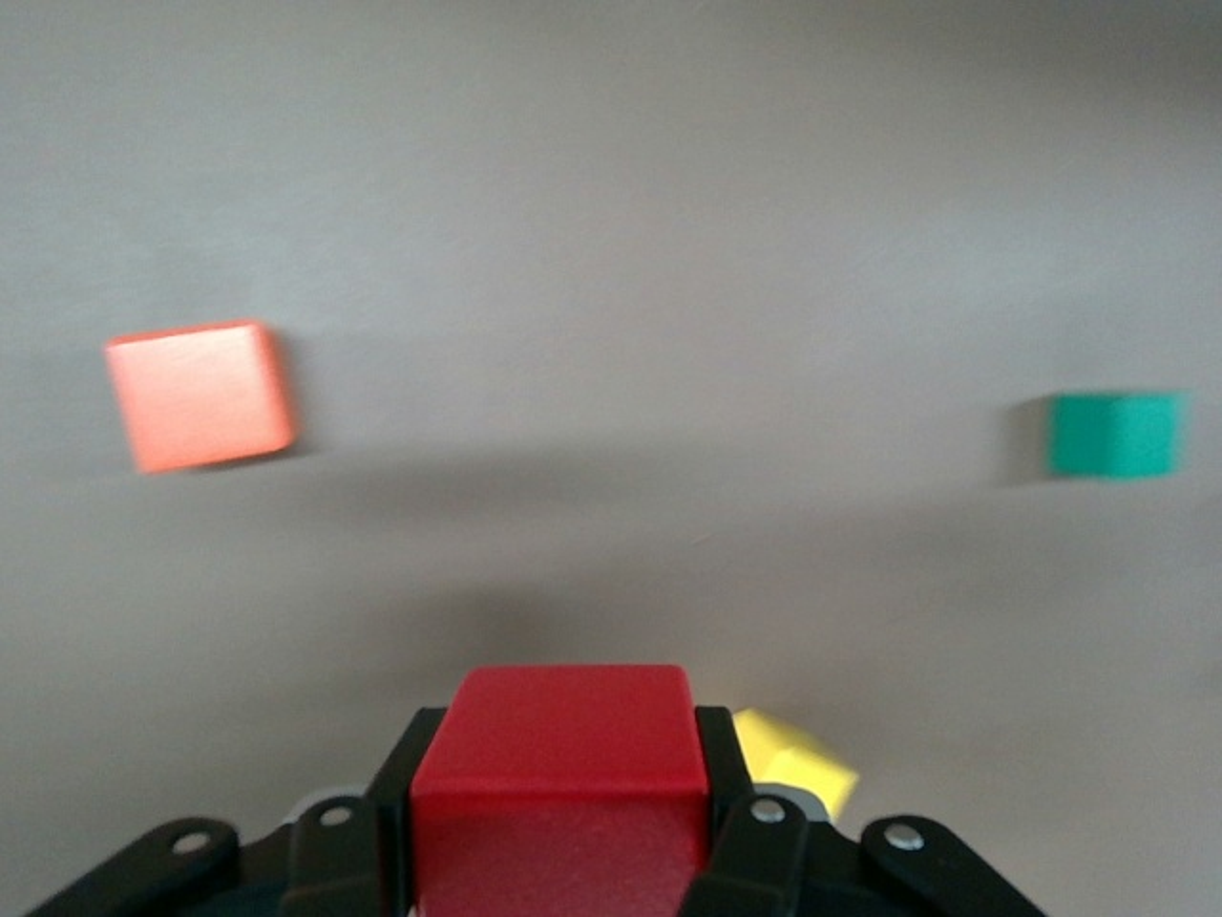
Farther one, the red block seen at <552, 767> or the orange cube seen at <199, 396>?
The orange cube.
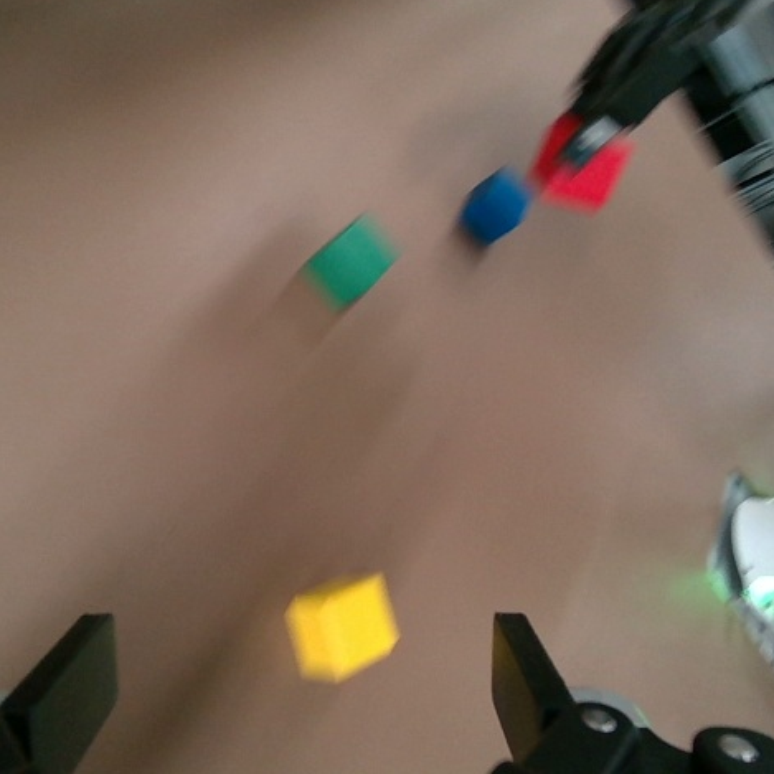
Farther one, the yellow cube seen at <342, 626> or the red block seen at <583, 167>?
The red block.
